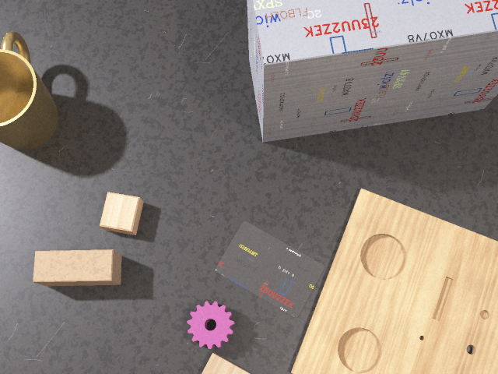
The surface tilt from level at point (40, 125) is 86 deg.
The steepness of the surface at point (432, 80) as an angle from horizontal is 90 deg.
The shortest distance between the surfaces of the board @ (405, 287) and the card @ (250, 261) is 0.5 cm.
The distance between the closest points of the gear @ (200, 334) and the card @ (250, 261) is 2.3 cm.
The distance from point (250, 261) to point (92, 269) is 14.0 cm.
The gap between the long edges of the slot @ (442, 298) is 0.7 cm.
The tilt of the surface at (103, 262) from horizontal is 0 deg.
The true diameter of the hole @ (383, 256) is 4.1 cm.
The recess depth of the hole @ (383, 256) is 0.7 cm.
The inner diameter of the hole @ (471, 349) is 0.8 cm.
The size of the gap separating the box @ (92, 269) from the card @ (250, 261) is 8.6 cm.
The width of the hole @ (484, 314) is 0.8 cm.
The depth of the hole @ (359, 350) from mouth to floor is 0.7 cm.
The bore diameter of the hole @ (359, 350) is 3.8 cm.
